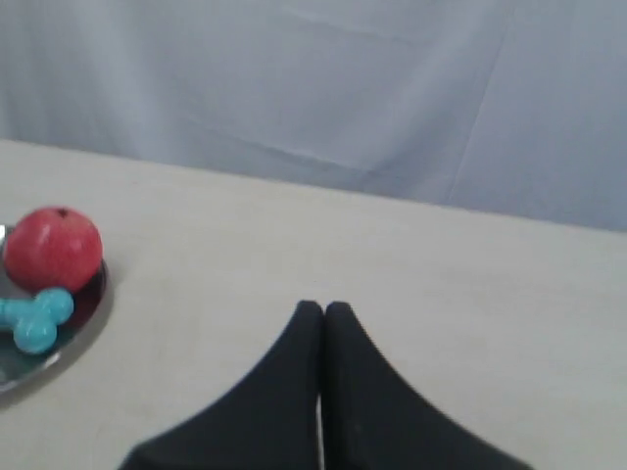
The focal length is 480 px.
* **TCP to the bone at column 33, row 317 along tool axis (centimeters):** 24.4
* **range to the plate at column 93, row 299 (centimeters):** 45.4
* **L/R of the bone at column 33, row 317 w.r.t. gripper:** left
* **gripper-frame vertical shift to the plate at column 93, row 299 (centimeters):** down 15.8
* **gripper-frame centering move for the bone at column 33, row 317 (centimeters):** left 22.5, down 14.2
